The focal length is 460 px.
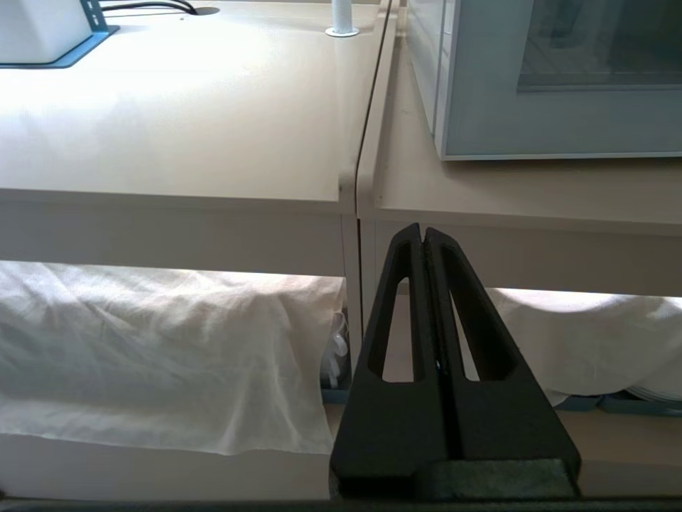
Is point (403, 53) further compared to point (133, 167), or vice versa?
point (403, 53)

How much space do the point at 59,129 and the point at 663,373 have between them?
89.4 cm

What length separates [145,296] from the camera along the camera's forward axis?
0.79 metres

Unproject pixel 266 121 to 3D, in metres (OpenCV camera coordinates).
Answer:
(-0.084, -0.153, 0.542)

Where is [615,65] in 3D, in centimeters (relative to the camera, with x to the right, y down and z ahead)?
(23.8, -16.6, 38.4)

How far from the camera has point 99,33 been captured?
80.2 centimetres

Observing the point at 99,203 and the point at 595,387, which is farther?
the point at 595,387

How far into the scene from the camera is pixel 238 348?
2.476 feet

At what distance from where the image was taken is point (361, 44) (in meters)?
0.74

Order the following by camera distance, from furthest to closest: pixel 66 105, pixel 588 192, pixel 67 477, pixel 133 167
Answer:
pixel 67 477, pixel 66 105, pixel 133 167, pixel 588 192

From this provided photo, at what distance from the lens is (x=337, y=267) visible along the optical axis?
486 mm

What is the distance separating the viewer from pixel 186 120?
55.2cm

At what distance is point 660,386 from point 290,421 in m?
0.60

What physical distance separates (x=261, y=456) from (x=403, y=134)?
0.61 m

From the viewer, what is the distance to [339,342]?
2.474 ft

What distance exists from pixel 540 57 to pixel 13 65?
714mm

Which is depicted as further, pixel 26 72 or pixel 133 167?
pixel 26 72

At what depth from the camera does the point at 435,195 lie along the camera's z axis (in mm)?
427

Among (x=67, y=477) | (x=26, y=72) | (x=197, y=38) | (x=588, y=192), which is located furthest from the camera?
(x=67, y=477)

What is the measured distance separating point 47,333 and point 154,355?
7.57 inches

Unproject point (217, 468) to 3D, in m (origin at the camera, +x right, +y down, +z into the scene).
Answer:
(-0.230, 0.397, 0.884)

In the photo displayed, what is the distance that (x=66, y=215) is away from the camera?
471 millimetres

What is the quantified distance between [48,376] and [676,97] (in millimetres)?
992
